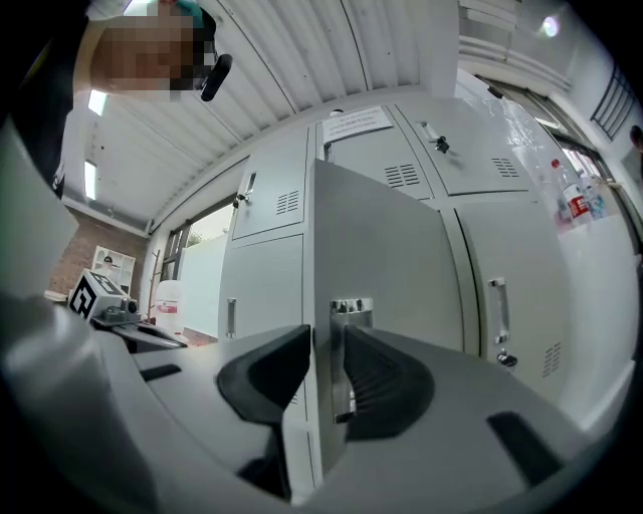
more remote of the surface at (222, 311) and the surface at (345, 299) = The surface at (222, 311).
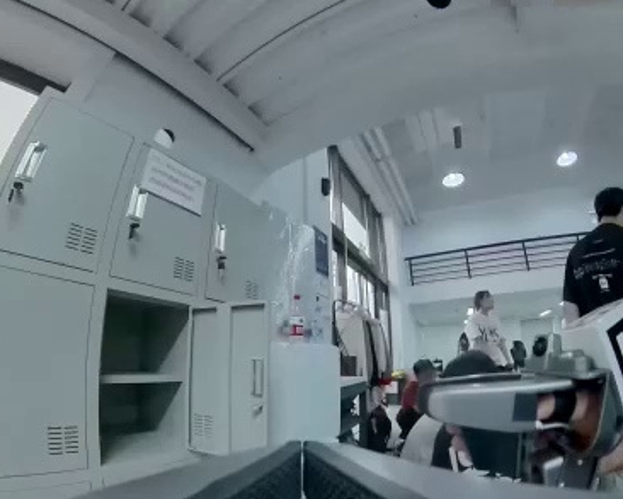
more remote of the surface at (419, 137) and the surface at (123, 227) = The surface at (419, 137).
